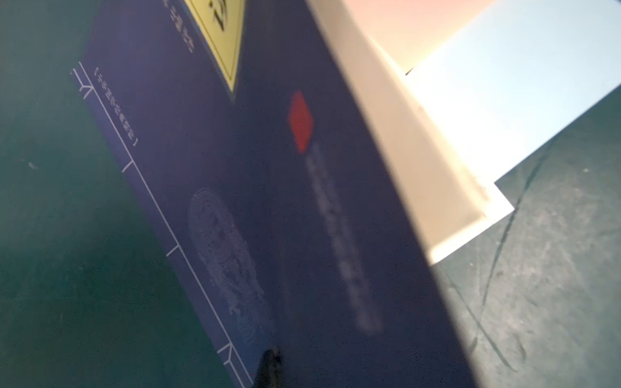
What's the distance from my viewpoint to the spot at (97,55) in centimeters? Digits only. 14.3
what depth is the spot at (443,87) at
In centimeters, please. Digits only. 11.6
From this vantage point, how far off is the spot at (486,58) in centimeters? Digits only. 11.4
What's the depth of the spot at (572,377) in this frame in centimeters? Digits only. 10.6
